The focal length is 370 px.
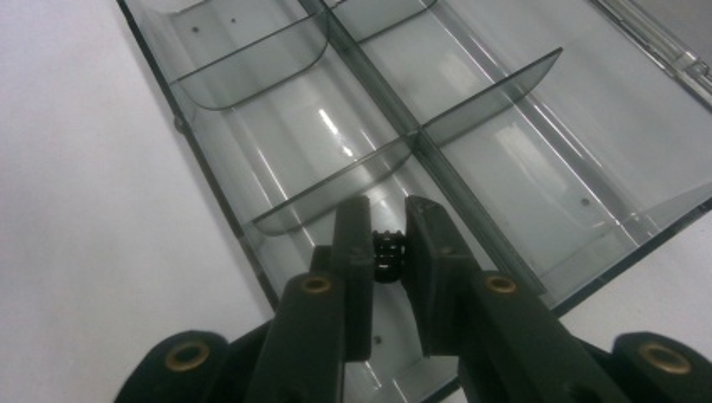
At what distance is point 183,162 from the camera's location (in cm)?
14.3

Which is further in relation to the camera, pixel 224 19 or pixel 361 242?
pixel 224 19

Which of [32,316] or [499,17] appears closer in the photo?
[32,316]

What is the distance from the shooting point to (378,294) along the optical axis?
0.122m

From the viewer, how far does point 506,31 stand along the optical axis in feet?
0.514

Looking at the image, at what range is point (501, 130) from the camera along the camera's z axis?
143 millimetres

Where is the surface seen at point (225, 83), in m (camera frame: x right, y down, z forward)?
(-0.049, -0.045, 0.138)

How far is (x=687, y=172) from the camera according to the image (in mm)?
137

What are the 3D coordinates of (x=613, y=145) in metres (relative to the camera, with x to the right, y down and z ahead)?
(0.100, -0.022, 0.140)

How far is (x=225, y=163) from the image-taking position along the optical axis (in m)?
0.142

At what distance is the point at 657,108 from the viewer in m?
0.145

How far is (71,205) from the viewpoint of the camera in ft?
0.453

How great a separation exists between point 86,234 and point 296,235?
78mm

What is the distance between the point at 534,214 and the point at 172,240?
0.133 meters

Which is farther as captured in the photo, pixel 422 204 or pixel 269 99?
pixel 269 99

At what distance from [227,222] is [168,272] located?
0.027 meters

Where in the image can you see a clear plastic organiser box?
[247, 178]

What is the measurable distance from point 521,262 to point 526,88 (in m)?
0.066
